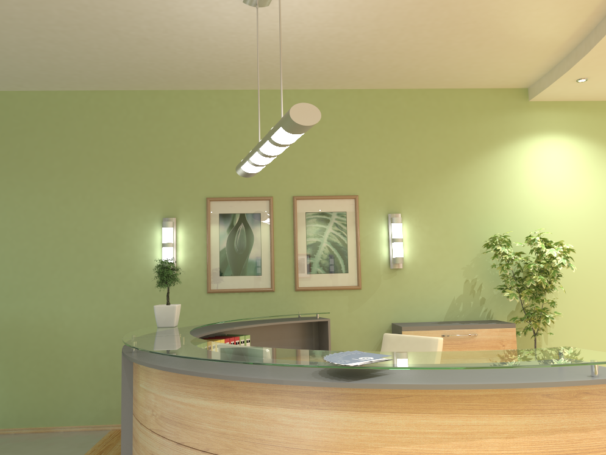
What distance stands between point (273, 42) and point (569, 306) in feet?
13.5

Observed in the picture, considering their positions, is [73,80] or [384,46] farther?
[73,80]

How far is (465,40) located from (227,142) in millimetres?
2559

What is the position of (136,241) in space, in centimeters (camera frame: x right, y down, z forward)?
(-173, 15, 561)

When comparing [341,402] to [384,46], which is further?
[384,46]

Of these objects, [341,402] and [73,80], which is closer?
[341,402]

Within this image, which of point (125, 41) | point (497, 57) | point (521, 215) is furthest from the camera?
point (521, 215)

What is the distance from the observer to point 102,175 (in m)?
5.66

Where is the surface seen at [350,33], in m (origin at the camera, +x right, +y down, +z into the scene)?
(0.40, -1.63, 4.54)

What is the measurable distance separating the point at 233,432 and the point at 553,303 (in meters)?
4.15

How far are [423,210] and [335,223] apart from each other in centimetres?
97

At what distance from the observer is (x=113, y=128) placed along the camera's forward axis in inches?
225

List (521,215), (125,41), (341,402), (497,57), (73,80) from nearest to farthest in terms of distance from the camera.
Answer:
(341,402)
(125,41)
(497,57)
(73,80)
(521,215)

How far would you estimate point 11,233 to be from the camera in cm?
555

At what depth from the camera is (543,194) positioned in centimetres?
589

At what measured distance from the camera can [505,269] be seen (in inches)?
213

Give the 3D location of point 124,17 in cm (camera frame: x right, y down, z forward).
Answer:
(-138, -162, 418)

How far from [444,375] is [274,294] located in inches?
145

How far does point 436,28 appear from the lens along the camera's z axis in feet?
14.8

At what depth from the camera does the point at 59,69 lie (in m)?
5.17

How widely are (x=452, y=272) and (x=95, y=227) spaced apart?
3775mm

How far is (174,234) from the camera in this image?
5610 mm

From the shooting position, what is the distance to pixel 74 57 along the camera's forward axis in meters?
4.89
